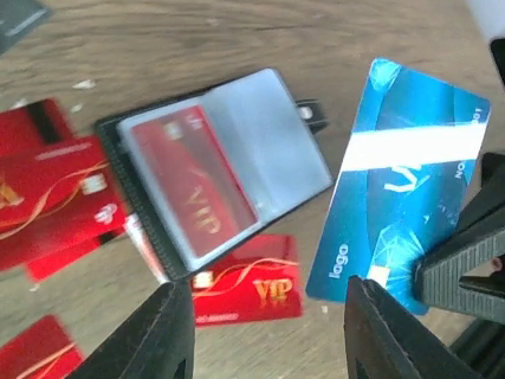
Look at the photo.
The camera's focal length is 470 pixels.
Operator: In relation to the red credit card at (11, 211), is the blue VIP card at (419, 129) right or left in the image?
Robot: right
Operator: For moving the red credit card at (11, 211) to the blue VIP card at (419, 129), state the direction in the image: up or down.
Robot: up
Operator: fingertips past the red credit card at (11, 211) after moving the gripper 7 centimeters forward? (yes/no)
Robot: No.
